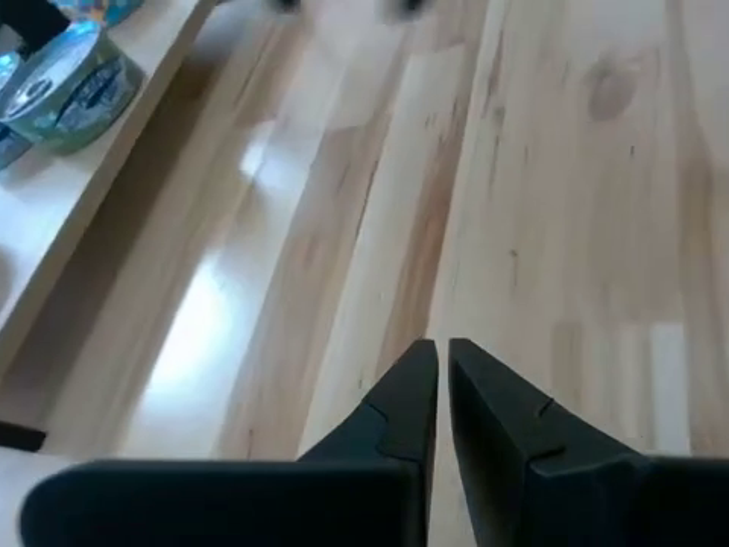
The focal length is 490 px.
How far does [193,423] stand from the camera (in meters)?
0.223

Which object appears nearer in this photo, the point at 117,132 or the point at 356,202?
the point at 356,202

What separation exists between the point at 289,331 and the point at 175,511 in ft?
0.618

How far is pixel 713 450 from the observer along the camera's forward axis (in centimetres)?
12.8

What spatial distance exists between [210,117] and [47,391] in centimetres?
20.3

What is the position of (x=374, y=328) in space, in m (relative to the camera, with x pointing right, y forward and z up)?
(0.004, 0.202, -0.023)

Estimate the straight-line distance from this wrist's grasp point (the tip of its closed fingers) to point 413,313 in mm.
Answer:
88

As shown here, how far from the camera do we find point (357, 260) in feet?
0.738

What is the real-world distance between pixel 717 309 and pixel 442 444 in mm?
98

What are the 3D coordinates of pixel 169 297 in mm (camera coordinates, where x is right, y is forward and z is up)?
(-106, 277, -13)

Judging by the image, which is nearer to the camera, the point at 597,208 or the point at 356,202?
the point at 597,208

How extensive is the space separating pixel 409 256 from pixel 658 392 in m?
0.108

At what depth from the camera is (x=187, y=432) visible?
0.222 meters

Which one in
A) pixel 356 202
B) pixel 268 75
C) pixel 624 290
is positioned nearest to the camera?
pixel 624 290

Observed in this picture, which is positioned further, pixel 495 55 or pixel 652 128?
pixel 495 55

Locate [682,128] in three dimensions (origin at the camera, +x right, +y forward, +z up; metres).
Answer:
(0.123, 0.181, 0.056)

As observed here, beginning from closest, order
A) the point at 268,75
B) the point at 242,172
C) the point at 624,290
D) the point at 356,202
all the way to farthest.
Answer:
the point at 624,290 → the point at 356,202 → the point at 242,172 → the point at 268,75

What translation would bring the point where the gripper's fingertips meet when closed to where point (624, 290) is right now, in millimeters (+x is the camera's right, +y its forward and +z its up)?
(70, 53, 14)

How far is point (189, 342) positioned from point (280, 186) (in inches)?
3.83

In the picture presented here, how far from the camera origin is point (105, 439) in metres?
0.244

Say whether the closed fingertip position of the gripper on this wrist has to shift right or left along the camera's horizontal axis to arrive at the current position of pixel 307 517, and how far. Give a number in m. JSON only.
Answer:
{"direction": "left", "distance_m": 0.022}

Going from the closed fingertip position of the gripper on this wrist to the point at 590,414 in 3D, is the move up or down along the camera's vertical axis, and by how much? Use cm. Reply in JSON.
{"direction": "down", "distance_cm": 2.4}

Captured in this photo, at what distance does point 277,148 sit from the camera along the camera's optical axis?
301 millimetres

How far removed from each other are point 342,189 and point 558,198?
11.0 cm

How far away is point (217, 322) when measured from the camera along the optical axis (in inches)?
9.76

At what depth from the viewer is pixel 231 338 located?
23.9 cm

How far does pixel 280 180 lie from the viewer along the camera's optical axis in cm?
28.4
